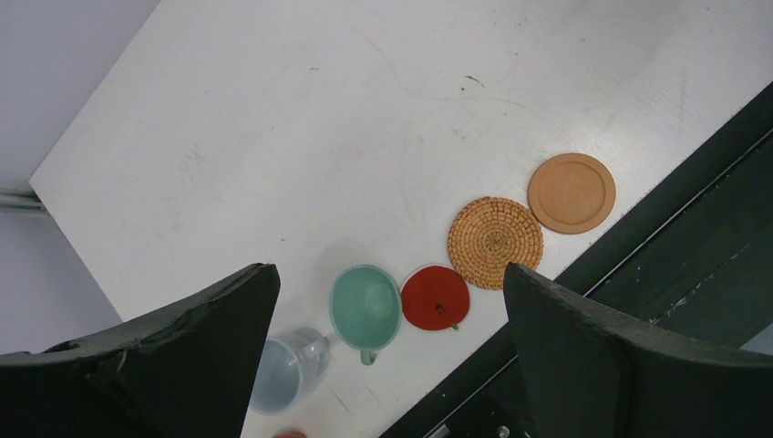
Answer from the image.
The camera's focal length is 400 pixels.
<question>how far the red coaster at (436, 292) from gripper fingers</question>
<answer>~13.5 inches.</answer>
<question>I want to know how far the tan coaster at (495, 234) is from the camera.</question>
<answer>~18.1 inches.</answer>
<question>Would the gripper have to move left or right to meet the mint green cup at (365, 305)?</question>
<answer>Left.</answer>
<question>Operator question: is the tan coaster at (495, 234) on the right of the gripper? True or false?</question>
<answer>True.</answer>
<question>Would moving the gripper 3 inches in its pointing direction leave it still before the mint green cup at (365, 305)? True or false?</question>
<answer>True.</answer>
